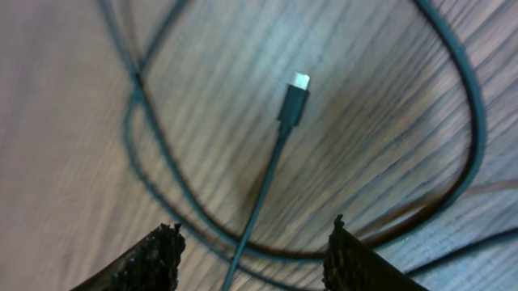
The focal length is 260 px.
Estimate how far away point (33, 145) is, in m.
0.200
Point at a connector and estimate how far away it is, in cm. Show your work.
Position in the image: (297, 93)
Edges: (286, 126), (303, 74)
Size in pixels = sqrt((303 - 286)^2 + (126 - 74)^2) = 55 px
Physical size: about 2.9 cm
Depth = focal length * physical size / size in pixels = 260 * 2.9 / 55 = 13.7 cm
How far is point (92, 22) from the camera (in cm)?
16.5
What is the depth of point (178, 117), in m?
0.164
